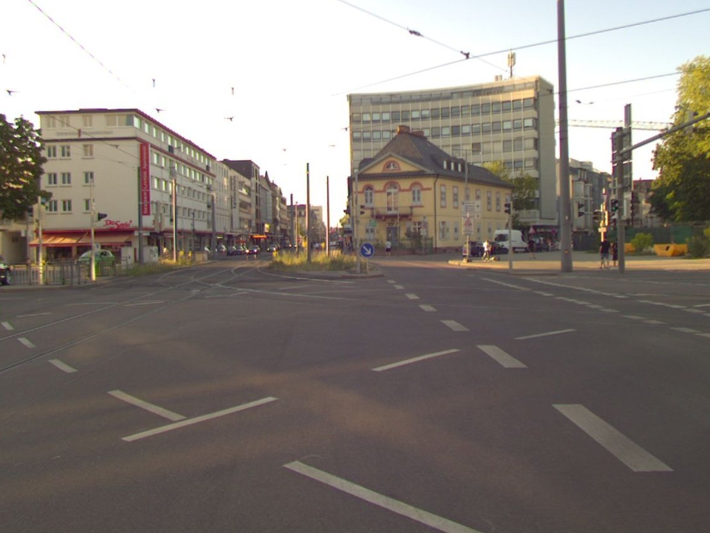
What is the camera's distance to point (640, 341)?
28.2 feet

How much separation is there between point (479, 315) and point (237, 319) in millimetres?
4680

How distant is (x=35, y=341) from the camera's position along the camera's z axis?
10088 millimetres

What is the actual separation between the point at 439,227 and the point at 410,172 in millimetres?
6970

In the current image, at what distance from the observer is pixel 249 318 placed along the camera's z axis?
12526 mm

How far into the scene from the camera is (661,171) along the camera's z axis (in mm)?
76715

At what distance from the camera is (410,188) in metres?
72.1

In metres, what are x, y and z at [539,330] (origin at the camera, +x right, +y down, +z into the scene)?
(2.79, 0.94, 9.77)

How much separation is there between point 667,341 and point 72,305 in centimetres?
1467

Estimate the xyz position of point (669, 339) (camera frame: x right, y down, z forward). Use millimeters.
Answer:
(4197, 946, 8691)

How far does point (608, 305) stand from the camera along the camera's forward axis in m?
13.4

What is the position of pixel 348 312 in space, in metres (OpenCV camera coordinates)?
(-0.14, 0.93, 13.42)

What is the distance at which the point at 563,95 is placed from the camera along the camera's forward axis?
29547mm

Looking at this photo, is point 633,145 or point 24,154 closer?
point 633,145

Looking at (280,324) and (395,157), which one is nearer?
(280,324)

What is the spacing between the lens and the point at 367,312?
526 inches

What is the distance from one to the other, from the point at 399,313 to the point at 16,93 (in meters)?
11.1

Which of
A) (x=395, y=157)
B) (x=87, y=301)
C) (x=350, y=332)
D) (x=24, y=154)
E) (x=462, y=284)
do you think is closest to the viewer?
(x=350, y=332)

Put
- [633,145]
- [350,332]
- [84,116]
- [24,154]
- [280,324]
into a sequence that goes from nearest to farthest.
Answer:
[350,332] < [280,324] < [633,145] < [24,154] < [84,116]

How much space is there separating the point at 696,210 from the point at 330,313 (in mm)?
74706

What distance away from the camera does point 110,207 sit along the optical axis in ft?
215

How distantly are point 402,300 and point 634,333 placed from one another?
7.11m

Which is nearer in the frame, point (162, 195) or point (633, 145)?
point (633, 145)
